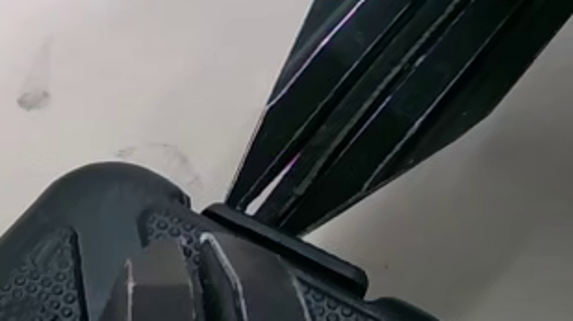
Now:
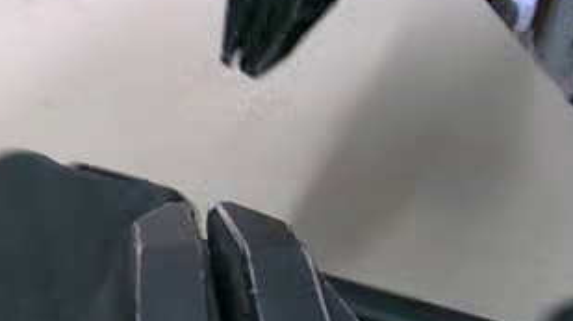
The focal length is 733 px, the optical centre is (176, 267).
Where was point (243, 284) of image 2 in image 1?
on the gripper
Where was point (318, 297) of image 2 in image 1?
on the gripper
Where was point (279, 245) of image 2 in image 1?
on the gripper
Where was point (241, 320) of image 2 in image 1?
on the gripper
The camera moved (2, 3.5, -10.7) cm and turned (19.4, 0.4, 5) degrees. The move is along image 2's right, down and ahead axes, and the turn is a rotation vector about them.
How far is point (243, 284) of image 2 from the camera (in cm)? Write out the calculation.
Match in image 1: it moves with the camera, so can't triangulate
Estimated depth ≈ 7.2 cm
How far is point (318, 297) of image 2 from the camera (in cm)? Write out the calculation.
Match in image 1: it moves with the camera, so can't triangulate
Estimated depth ≈ 7.0 cm
